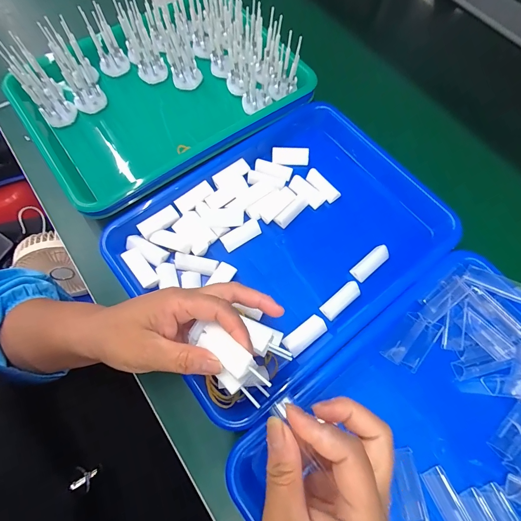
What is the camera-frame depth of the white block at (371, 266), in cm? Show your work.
Opposite edges: (354, 277), (387, 248)
Physical size across the view ~ 4.9 cm
Size in pixels = sqrt((387 - 354)**2 + (277 - 248)**2) = 44 px
Focal length ~ 300 px
Depth = focal length * physical size / size in pixels = 300 * 4.9 / 44 = 33.4 cm
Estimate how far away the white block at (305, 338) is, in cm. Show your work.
Opposite edges: (287, 349), (323, 320)
Physical size across the view ~ 4.7 cm
Size in pixels = sqrt((323 - 287)**2 + (349 - 320)**2) = 46 px
Depth = focal length * physical size / size in pixels = 300 * 4.7 / 46 = 30.7 cm
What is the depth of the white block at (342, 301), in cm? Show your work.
Opposite edges: (324, 315), (358, 284)
Physical size across the view ~ 4.8 cm
Size in pixels = sqrt((358 - 324)**2 + (315 - 284)**2) = 46 px
Depth = focal length * physical size / size in pixels = 300 * 4.8 / 46 = 31.3 cm
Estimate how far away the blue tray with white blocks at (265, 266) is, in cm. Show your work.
Opposite edges: (190, 388), (425, 186)
Physical size across the view ~ 35.6 cm
Size in pixels = sqrt((425 - 190)**2 + (388 - 186)**2) = 310 px
Depth = focal length * physical size / size in pixels = 300 * 35.6 / 310 = 34.5 cm
